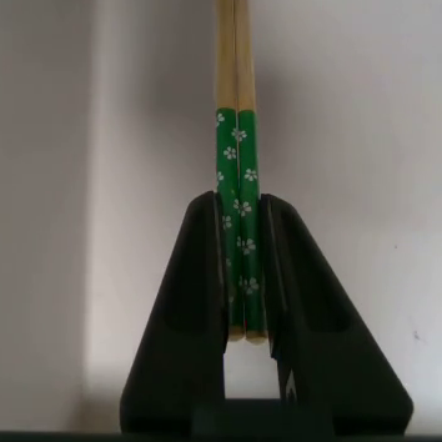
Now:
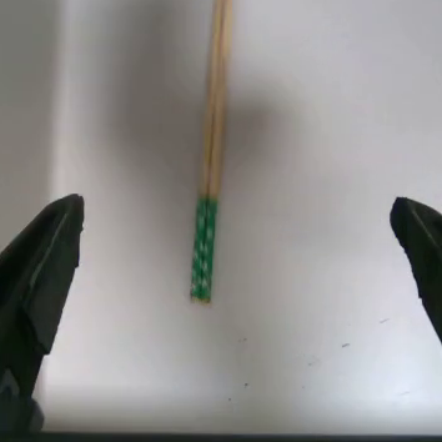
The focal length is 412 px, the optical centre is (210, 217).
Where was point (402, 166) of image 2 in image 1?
out of view
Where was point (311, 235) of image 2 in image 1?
[385, 202]
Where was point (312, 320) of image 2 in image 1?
[380, 301]
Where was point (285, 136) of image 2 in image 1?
[359, 79]
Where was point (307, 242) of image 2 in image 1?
[380, 211]
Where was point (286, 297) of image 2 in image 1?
[350, 274]
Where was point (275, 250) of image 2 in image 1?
[339, 219]
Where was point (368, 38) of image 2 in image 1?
out of view
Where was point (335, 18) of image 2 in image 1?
out of view
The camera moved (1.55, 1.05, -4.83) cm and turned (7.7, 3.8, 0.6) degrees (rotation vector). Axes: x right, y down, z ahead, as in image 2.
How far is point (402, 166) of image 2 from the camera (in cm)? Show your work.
Match in image 1: out of view, so can't triangulate
Depth by eye ~ 29.6 cm
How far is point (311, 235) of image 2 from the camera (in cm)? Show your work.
Match in image 1: (385, 202)
Lens distortion: small
With the camera's turn undone = (385, 202) rotated by (-7.7, -3.8, -0.6) degrees = (354, 256)
Shift in x = 354 - 311 = 43 px
Pixels from centre = 354 - 210 = 144 px
Depth = (focal length * move right - pixels from centre * move ahead) / shift = (412 * 1.55 - 144 * (-4.83)) / 43 = (638.6 - (-695.52)) / 43 = 1334.12 / 43 = 31.0 cm
